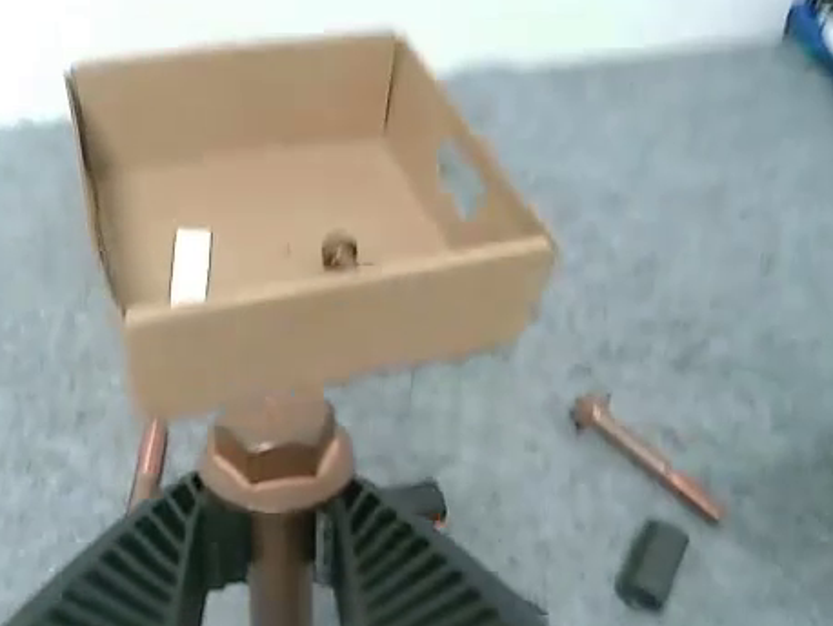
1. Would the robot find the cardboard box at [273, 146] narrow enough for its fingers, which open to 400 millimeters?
yep
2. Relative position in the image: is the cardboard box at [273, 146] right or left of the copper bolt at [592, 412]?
left
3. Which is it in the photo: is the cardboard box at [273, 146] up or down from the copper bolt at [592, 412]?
up
